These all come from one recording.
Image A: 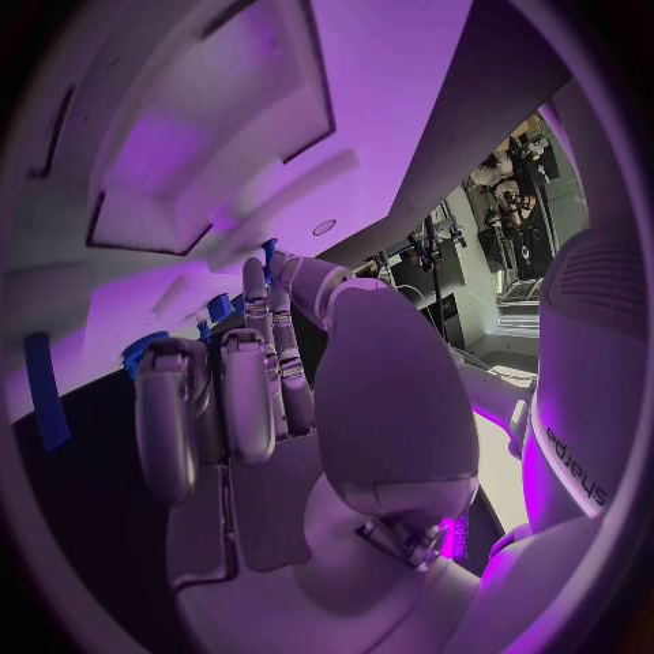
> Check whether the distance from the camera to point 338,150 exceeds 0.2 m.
no
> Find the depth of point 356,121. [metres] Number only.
0.061
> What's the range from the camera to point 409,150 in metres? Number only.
0.094
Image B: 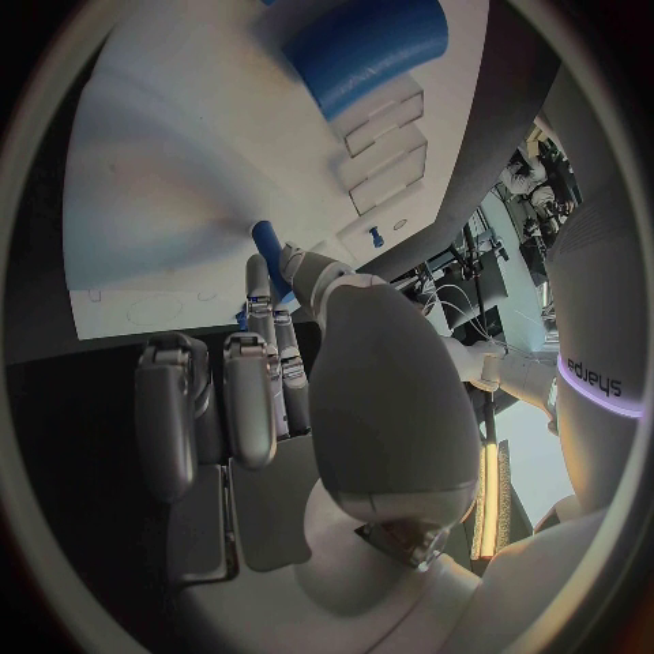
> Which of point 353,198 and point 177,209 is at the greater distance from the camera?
point 353,198
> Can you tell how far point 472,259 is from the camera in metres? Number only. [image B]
0.649
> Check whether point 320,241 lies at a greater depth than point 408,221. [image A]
no
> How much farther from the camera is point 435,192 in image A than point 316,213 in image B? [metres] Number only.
0.071
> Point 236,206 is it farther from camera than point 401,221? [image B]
no
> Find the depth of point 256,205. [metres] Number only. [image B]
0.116
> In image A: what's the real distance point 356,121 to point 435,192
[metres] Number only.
0.247
